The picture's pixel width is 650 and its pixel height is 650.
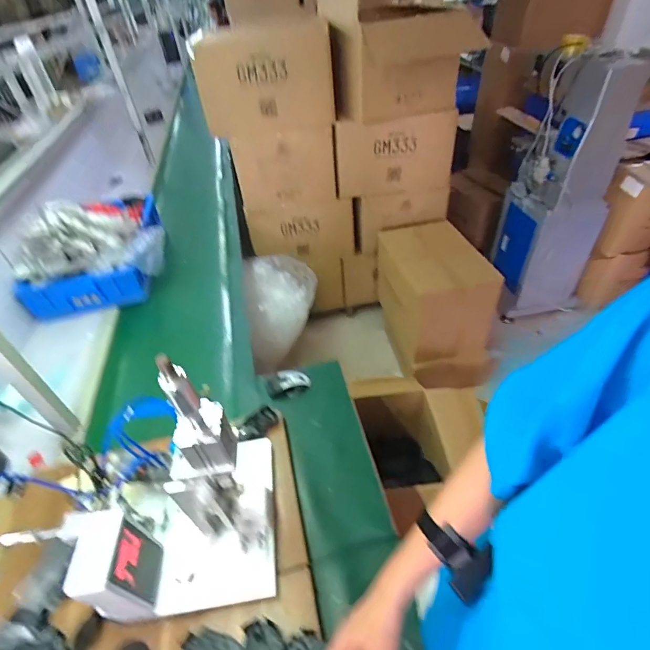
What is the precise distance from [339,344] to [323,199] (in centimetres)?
87.7

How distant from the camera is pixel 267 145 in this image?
1595mm

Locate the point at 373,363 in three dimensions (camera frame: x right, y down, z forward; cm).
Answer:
(28.5, 22.7, 228.7)

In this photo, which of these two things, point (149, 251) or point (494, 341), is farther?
point (494, 341)

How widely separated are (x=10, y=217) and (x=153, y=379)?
86.0cm

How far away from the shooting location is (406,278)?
5.479 ft

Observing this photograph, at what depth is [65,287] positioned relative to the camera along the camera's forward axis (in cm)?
136.0

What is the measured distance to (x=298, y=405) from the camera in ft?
3.289

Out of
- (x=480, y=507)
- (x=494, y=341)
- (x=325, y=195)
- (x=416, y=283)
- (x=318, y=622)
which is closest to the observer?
(x=480, y=507)

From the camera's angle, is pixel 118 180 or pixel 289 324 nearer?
pixel 289 324

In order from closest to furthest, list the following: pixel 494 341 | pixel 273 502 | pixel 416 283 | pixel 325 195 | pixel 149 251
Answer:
1. pixel 273 502
2. pixel 149 251
3. pixel 416 283
4. pixel 325 195
5. pixel 494 341

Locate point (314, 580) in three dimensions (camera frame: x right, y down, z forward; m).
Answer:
(-0.019, 0.466, 0.710)

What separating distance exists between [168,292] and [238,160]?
0.779 m

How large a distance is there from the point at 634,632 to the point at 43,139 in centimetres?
247.1

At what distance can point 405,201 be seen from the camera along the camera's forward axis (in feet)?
5.961

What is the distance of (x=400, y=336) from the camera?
1.874 metres

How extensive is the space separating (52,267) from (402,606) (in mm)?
1388

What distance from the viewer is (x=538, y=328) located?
2.198m

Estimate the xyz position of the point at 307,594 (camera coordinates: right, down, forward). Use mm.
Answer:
(-30, 473, 684)

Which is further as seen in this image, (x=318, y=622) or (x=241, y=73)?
(x=241, y=73)

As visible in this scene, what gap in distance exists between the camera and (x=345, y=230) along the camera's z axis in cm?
192.1

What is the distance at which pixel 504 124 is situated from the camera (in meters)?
2.078

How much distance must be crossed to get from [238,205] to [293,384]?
3.771 ft
